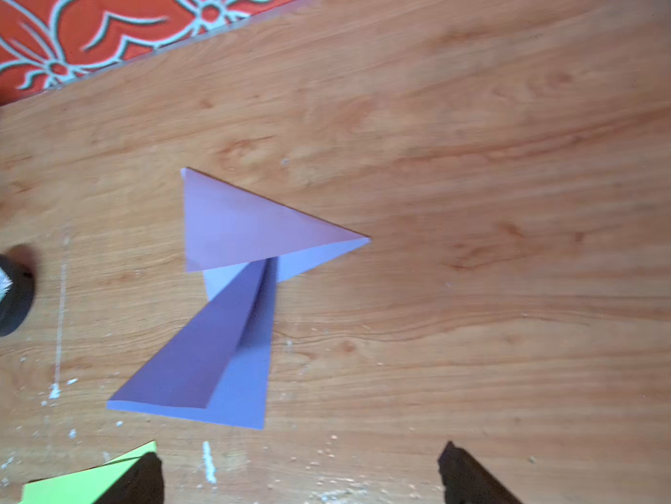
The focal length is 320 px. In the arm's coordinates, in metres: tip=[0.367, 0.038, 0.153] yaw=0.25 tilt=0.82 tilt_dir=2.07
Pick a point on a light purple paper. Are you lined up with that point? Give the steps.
Light purple paper: pixel (230, 226)
Spot straight below the gripper: (357, 430)
Offset right in the image ≈ -0.097 m
Offset up in the image ≈ 0.147 m
Image right, in the arm's axes = (cos(yaw), sin(yaw)) = (cos(0.25), sin(0.25)) = (0.969, 0.247)
Image up, in the arm's axes = (-sin(yaw), cos(yaw)) = (-0.247, 0.969)
Move = offset right × image right + offset up × image up = -0.097 × (0.969, 0.247) + 0.147 × (-0.247, 0.969) = (-0.130, 0.118) m
New position = tip + move = (0.367, 0.038) + (-0.130, 0.118) = (0.237, 0.156) m
Distance to move = √((-0.130)² + 0.118²) = 0.176 m
Lined up (within 0.02 m)? 0.176 ≥ 0.02, so no
